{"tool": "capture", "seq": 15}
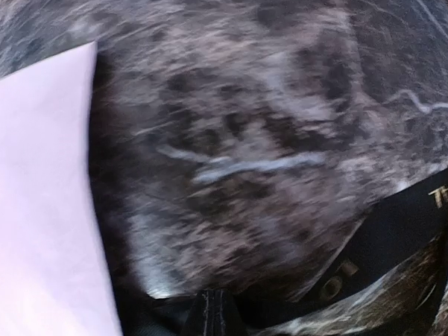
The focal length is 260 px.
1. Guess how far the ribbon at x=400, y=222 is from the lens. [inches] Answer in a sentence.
The ribbon at x=400, y=222 has a depth from the camera of 3.5 inches.
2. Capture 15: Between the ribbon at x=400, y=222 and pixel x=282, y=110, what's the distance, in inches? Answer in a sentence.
The direct distance between the ribbon at x=400, y=222 and pixel x=282, y=110 works out to 2.7 inches.
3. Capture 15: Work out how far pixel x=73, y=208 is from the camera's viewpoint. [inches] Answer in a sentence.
The camera sees pixel x=73, y=208 at a depth of 3.7 inches.
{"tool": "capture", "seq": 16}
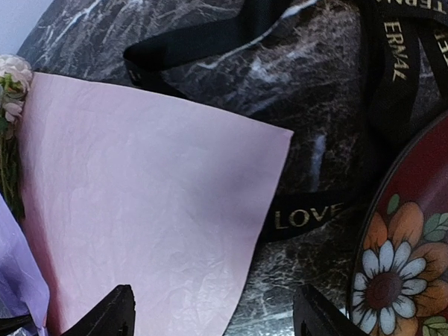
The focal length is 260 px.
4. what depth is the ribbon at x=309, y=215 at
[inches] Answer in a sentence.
In camera coordinates, the ribbon at x=309, y=215 has a depth of 4.5 inches.
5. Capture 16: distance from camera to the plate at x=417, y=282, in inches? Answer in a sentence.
Judging by eye, the plate at x=417, y=282 is 3.4 inches from the camera.
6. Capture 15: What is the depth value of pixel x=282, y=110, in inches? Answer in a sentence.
Pixel x=282, y=110 lies at roughly 3.4 inches from the camera.
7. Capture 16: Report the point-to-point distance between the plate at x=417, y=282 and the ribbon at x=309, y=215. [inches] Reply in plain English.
Straight-line distance, the plate at x=417, y=282 to the ribbon at x=309, y=215: 2.6 inches.
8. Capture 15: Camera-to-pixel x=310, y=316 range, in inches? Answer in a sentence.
The depth of pixel x=310, y=316 is 3.7 inches.
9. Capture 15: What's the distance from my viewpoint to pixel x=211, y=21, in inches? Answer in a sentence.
Judging by eye, pixel x=211, y=21 is 3.4 inches from the camera.
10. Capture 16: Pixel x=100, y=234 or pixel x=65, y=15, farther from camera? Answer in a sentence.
In terms of distance to the camera, between pixel x=100, y=234 and pixel x=65, y=15 the larger belongs to pixel x=65, y=15.
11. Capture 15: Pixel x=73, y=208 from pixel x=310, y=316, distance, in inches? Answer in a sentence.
Going straight from pixel x=73, y=208 to pixel x=310, y=316 covers 4.4 inches.
